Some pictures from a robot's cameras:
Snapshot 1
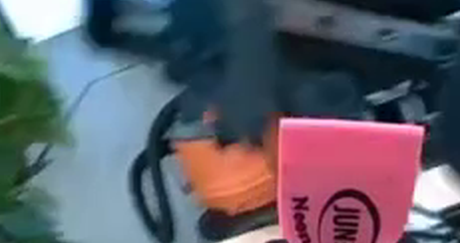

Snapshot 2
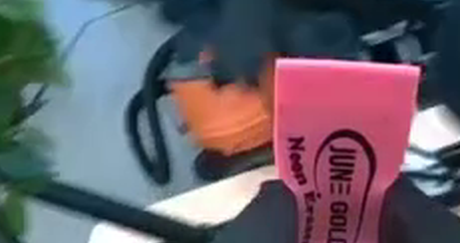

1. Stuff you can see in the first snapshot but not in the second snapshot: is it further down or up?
Up
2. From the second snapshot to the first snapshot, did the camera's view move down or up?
Up
